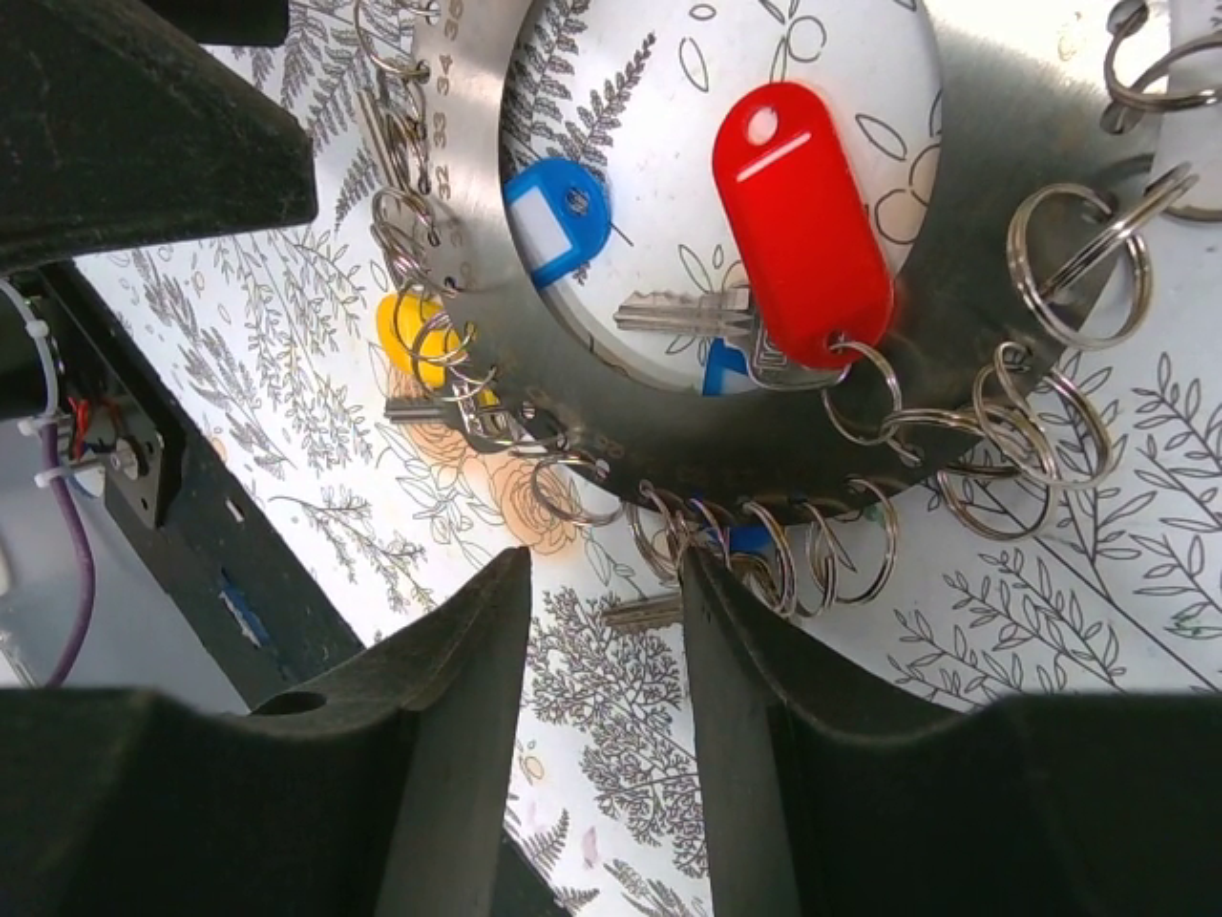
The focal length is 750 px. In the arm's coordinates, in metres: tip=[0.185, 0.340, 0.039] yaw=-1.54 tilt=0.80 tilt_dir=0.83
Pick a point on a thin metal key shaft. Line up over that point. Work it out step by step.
Thin metal key shaft: pixel (642, 612)
Going straight down, the gripper lands at: (664, 526)
Gap right in the picture: about -0.008 m
Gap up in the picture: about -0.026 m
Picture right, in the arm's axes = (cos(yaw), sin(yaw)) = (cos(-1.54), sin(-1.54)) = (0.031, -1.000)
Picture up, in the arm's axes = (-sin(yaw), cos(yaw)) = (1.000, 0.031)
Move = gap right * picture right + gap up * picture up = -0.008 * (0.031, -1.000) + (-0.026) * (1.000, 0.031) = (-0.026, 0.007) m
New position = tip + move = (0.185, 0.340) + (-0.026, 0.007) = (0.159, 0.347) m
Distance to move = sqrt((-0.026)^2 + 0.007^2) = 0.027 m
Lined up before the move (within 0.02 m)? 0.027 >= 0.02, so no
